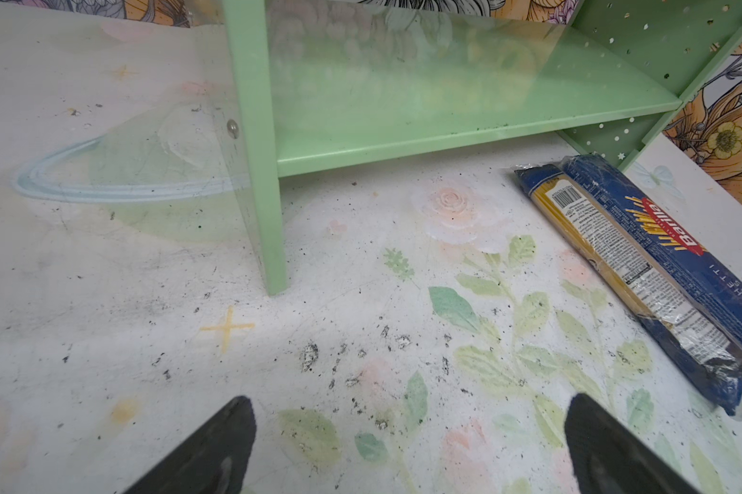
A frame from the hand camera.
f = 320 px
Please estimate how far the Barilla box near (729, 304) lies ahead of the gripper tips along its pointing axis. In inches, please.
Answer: The Barilla box near (729, 304): 7.7 inches.
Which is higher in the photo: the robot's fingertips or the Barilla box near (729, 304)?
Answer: The Barilla box near (729, 304) is higher in the photo.
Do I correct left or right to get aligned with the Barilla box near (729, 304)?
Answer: Right!
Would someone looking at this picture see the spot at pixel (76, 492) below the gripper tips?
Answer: Yes.
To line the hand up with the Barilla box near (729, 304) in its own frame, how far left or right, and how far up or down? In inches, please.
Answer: It's 12.9 inches right and 4.7 inches down.
